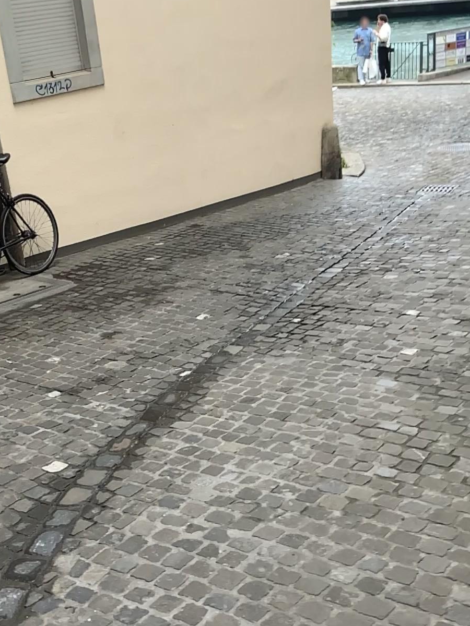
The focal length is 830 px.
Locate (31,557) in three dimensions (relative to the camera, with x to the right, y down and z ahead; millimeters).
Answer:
(-724, 872, 2880)

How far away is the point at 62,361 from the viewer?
4.90 m

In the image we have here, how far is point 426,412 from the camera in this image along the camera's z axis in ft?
12.7

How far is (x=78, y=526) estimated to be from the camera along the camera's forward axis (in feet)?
10.1

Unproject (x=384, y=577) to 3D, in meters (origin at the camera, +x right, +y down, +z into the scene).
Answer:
(0.47, 0.84, 2.63)

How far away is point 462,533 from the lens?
2.86 metres

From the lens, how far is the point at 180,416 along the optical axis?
13.3 ft

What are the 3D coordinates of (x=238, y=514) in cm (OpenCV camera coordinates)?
(2, 75, 308)

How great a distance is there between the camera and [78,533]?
9.91 feet

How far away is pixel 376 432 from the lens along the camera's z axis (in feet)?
12.1

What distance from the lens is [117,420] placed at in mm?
4044

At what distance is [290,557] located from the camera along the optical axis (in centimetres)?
277
